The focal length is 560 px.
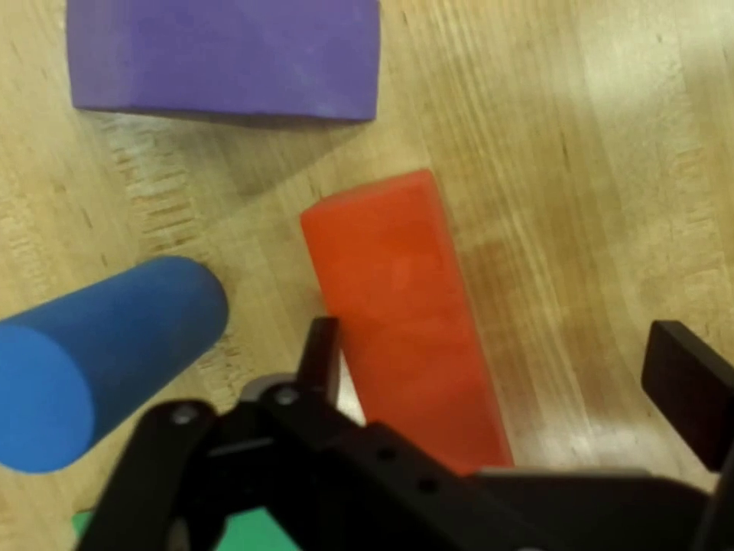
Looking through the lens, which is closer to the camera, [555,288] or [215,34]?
[215,34]

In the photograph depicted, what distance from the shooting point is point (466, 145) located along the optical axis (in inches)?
7.05

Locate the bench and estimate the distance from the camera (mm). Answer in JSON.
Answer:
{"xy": [587, 192], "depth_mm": 175}

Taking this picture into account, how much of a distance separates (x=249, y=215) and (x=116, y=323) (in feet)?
0.212

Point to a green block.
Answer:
(256,532)

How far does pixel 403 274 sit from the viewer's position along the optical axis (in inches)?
5.94

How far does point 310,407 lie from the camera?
0.110 meters

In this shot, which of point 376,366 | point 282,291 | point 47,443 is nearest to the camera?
point 47,443

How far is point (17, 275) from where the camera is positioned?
21.8 cm

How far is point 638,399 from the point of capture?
0.620 feet

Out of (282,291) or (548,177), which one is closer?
(548,177)

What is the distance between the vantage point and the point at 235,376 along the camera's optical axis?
0.706 feet

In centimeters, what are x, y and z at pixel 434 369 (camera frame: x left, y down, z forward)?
(-1.9, 2.6, 15.7)

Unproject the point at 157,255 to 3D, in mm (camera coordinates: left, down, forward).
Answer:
(76, -7, 207)

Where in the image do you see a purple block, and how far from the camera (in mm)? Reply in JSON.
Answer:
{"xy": [228, 57], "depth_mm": 149}

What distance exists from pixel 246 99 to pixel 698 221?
14.1cm

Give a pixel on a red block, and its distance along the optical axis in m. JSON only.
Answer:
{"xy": [404, 314], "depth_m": 0.154}

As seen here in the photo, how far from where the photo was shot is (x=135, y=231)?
0.207 metres

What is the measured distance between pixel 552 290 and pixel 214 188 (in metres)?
0.121

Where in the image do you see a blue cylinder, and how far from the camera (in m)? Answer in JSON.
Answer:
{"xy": [90, 364], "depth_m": 0.134}

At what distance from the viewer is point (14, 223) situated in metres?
0.214

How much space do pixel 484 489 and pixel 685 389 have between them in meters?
0.080
